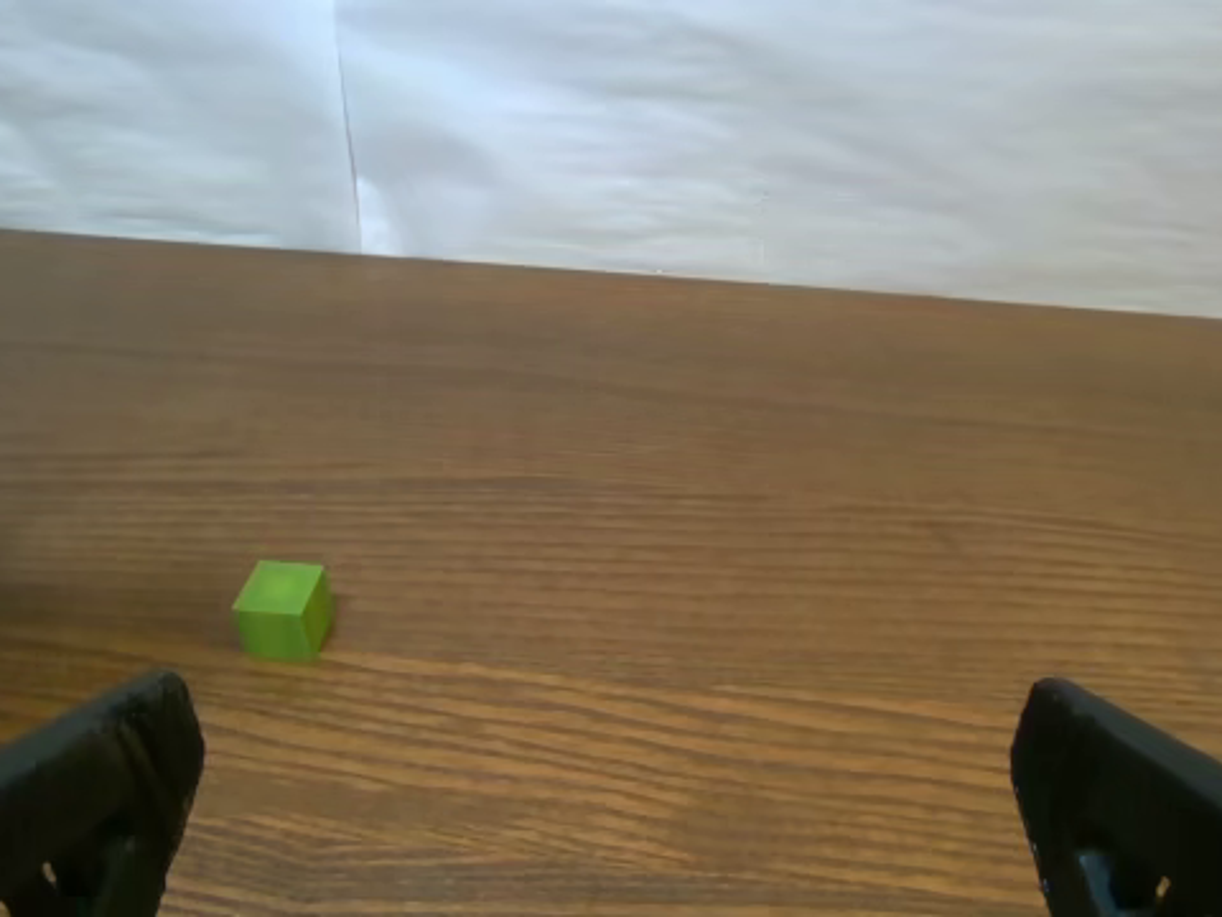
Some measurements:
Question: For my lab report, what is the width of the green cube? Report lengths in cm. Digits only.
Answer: 3.7

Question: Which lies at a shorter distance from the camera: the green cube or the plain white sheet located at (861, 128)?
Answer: green cube

